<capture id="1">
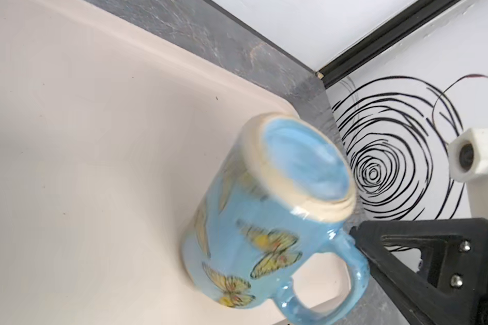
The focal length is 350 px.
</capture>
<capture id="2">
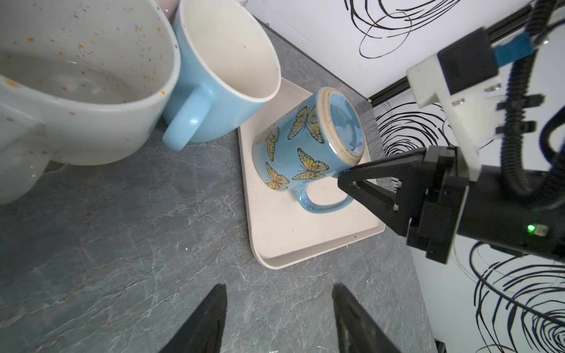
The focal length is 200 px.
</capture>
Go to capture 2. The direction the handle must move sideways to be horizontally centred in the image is right.
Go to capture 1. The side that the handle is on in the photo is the right.
